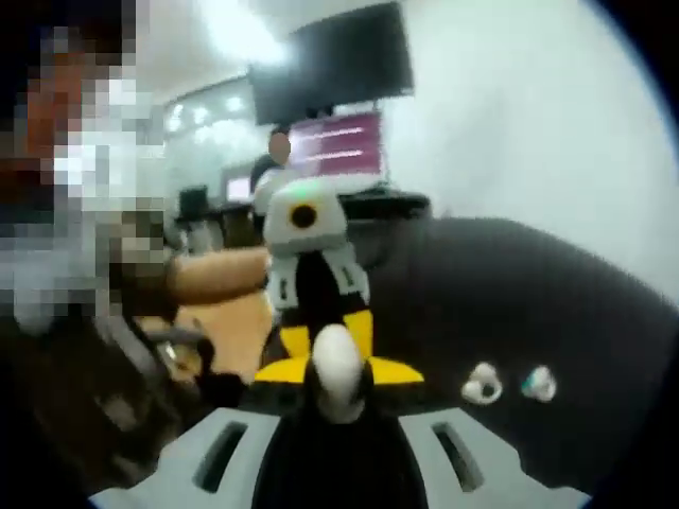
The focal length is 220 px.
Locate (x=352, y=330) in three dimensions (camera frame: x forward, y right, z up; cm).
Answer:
(15.2, 1.0, -5.2)

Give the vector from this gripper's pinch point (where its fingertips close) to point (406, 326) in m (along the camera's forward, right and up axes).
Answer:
(0.068, 0.052, -0.010)

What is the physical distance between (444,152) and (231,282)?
110.2 centimetres

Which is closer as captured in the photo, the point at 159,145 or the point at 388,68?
the point at 388,68

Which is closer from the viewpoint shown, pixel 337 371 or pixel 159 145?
pixel 337 371

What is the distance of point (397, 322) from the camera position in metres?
0.203

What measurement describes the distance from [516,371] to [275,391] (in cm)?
16.7

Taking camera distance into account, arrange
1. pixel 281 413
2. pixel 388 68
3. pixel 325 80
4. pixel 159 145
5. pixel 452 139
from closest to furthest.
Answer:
1. pixel 281 413
2. pixel 388 68
3. pixel 325 80
4. pixel 452 139
5. pixel 159 145

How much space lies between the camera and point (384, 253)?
0.385 meters

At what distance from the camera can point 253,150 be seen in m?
2.293

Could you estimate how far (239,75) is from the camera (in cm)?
196.0

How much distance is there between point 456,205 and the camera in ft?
3.142

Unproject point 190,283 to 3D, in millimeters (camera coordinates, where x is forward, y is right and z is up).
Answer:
(282, -222, -41)

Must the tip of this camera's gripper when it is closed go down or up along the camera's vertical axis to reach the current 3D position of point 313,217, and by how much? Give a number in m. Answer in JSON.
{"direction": "up", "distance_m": 0.089}

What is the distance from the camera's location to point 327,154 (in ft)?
2.282

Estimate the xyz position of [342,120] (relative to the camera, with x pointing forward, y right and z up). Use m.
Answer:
(0.645, 0.010, 0.446)

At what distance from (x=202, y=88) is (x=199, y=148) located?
0.917 meters

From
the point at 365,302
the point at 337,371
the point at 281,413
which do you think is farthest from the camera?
the point at 365,302

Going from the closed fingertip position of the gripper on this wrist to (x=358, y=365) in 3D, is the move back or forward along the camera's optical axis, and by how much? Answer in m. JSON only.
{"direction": "back", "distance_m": 0.026}

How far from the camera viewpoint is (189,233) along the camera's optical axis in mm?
1981

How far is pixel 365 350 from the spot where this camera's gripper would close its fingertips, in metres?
0.017

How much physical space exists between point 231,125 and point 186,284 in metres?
2.724

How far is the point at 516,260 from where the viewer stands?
30.1 cm

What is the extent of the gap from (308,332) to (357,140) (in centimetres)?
63.9

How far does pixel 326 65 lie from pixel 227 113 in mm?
2383

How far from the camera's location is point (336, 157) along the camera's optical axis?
681 mm

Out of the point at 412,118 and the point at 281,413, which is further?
the point at 412,118
